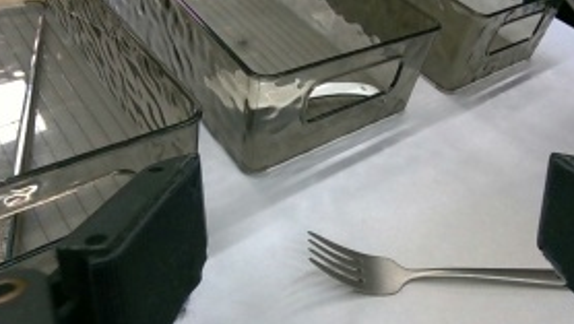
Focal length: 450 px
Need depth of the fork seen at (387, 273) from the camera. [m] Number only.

0.244

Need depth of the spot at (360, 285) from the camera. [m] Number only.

0.238

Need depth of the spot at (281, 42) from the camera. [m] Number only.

0.390

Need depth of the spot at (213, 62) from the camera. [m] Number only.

0.261

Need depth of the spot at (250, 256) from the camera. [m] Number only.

0.244

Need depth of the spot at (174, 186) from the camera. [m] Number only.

0.085

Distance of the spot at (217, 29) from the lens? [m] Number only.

0.390

